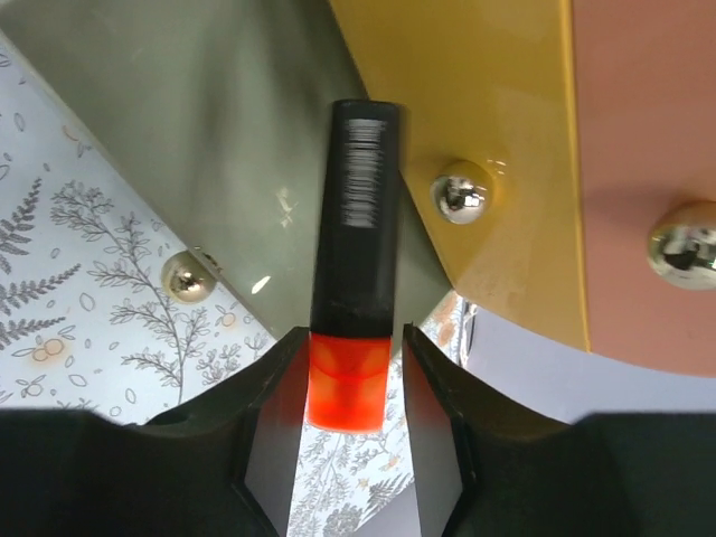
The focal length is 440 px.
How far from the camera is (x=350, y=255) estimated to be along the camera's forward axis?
13.1 cm

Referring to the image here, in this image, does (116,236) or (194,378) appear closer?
(116,236)

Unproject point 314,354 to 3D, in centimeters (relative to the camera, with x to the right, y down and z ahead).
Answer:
(-1.4, 2.5, 13.8)

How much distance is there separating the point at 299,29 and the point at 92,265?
6.49 inches

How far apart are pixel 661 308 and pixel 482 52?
105 millimetres

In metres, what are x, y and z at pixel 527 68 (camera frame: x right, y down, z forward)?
(0.044, -0.054, 0.114)

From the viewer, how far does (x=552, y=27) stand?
0.102 metres

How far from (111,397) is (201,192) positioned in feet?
0.416

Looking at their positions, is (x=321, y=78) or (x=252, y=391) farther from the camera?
(x=321, y=78)

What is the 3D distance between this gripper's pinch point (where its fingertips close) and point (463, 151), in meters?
0.073

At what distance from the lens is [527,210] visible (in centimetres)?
15.6

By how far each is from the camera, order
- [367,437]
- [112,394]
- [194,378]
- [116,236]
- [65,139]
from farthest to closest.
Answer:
[367,437]
[194,378]
[112,394]
[116,236]
[65,139]

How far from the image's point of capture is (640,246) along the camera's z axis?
0.135m

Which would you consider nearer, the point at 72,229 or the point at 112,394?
the point at 72,229

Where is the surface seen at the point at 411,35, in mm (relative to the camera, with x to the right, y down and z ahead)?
(16, -71, 131)

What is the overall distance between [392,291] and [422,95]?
0.068m

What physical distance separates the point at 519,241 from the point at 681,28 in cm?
9.4

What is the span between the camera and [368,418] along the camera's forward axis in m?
0.141

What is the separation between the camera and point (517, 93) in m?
0.122

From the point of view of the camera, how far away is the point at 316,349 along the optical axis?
13.7cm

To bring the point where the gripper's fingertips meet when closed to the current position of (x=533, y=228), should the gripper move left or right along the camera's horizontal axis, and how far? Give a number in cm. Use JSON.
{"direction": "right", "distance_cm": 6.6}

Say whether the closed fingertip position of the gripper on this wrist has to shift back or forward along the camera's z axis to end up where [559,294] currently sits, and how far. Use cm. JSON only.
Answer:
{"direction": "forward", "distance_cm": 3.4}

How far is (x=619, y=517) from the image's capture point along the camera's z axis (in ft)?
0.101

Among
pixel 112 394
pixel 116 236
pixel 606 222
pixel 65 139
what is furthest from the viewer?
pixel 112 394

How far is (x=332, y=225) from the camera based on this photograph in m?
0.130

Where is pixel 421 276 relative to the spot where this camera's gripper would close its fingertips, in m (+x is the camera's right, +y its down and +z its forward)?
(0.039, -0.017, 0.116)
